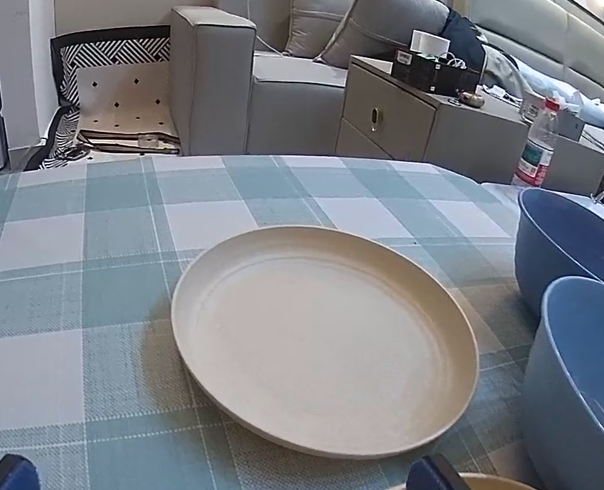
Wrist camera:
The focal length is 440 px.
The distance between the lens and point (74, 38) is 1599mm.
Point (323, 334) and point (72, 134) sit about 1708mm from each other.
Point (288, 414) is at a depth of 228mm.
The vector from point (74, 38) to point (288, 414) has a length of 1957mm.
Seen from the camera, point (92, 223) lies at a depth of 351mm.
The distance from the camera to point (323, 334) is 288mm.
